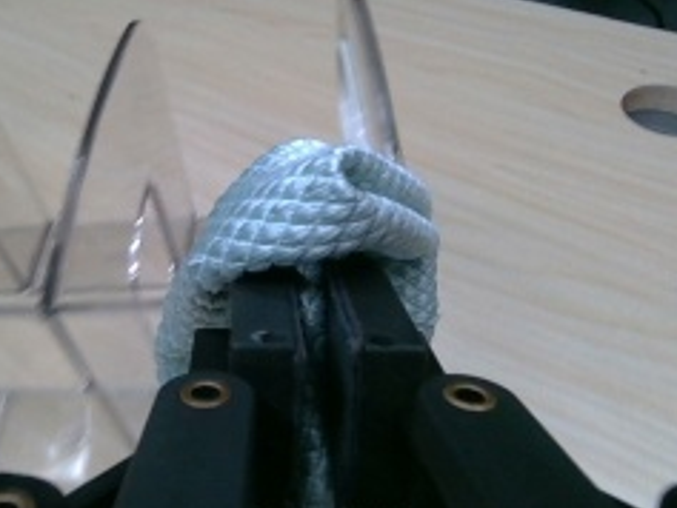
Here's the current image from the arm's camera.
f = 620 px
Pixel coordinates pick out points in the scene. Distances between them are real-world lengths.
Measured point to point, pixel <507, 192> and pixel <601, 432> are 13 cm apart.
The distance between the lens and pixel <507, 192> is 34 cm.
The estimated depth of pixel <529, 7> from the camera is 47 cm.
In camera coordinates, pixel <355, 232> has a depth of 9 cm.
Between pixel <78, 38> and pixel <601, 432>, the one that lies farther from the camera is pixel <78, 38>.
